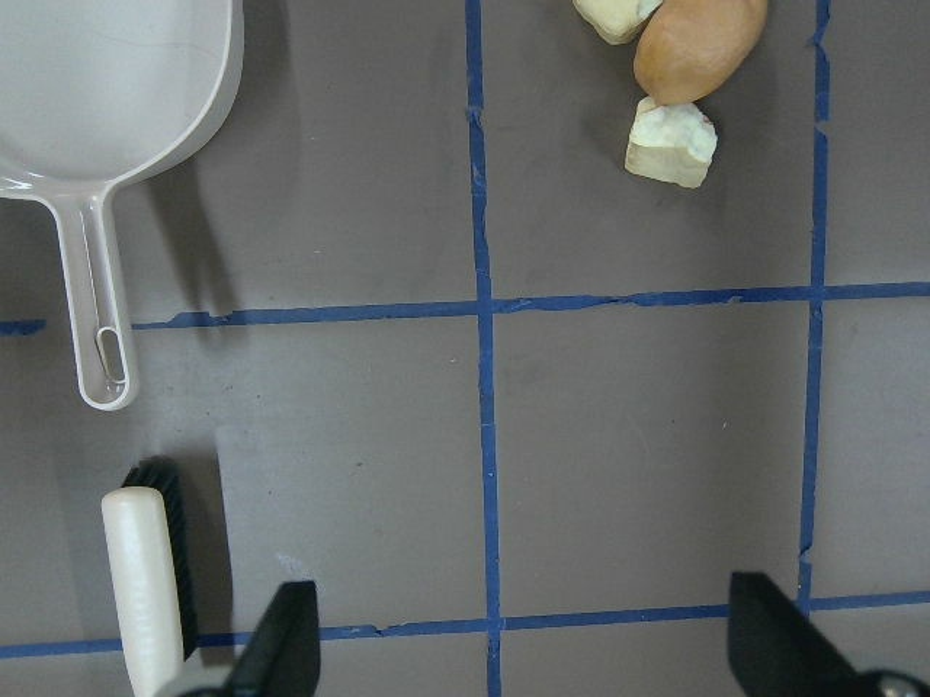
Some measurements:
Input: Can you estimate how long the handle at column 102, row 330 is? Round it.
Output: About 13 cm
